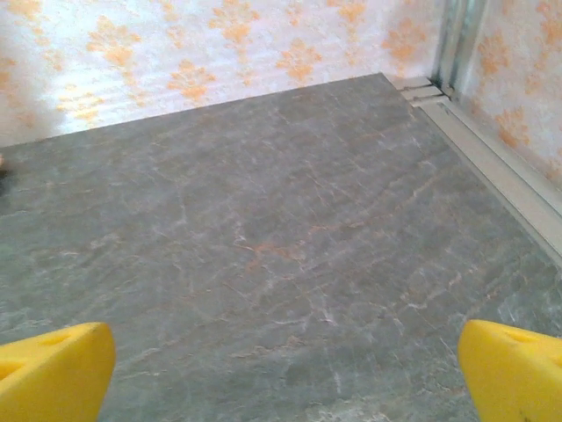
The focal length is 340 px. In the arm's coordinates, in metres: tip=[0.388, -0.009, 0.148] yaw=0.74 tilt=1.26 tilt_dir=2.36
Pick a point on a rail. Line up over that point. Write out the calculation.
Rail: pixel (500, 176)
Where the gripper would land: below the image
Error right in the image: about 0.193 m
Error up in the image: about 0.217 m
Image right, in the arm's axes = (cos(yaw), sin(yaw)) = (cos(0.74), sin(0.74)) = (0.738, 0.674)
Image up, in the arm's axes = (-sin(yaw), cos(yaw)) = (-0.674, 0.738)
Move = error right * image right + error up * image up = 0.193 * (0.738, 0.674) + 0.217 * (-0.674, 0.738) = (-0.004, 0.290) m
Goal = tip + move = (0.388, -0.009) + (-0.004, 0.290) = (0.384, 0.281) m
Distance to move = sqrt((-0.004)^2 + 0.290^2) = 0.290 m
Already lined up (within 0.02 m)? 0.290 >= 0.02, so no
